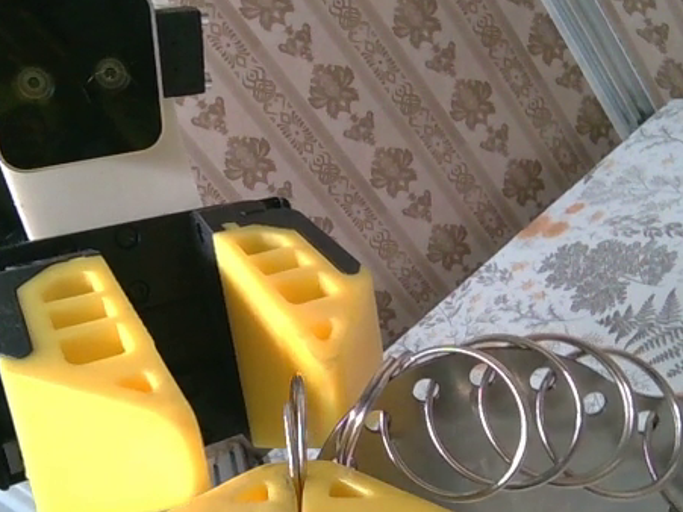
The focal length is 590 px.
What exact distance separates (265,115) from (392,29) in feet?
0.65

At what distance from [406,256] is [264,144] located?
0.25 metres

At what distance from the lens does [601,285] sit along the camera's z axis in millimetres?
612

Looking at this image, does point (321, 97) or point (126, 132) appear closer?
point (126, 132)

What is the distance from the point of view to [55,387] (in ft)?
0.29

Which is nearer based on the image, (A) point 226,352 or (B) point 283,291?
(B) point 283,291

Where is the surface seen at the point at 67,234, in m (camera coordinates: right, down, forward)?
(-0.072, -0.006, 0.150)

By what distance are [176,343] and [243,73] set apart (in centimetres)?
62.1

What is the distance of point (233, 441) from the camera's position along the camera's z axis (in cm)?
17.3

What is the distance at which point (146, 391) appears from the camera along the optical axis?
9.1 centimetres

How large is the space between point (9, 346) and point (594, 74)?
899mm

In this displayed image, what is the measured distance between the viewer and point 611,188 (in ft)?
2.43

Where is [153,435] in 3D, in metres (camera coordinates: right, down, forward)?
(-0.029, 0.027, 0.087)

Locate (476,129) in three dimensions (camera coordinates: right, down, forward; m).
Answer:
(0.183, -0.173, 0.831)

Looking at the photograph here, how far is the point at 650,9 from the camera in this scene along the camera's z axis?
748mm

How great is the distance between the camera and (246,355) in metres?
0.14

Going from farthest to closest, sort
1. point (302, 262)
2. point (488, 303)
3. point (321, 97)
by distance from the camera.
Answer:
point (321, 97) > point (488, 303) > point (302, 262)

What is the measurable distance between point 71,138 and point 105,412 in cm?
8.5

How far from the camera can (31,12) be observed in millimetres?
131

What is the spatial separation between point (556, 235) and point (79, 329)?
27.57 inches

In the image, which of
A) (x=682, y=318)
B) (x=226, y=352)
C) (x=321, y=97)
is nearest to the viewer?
(x=226, y=352)

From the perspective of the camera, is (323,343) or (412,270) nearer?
(323,343)

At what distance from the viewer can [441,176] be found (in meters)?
0.83
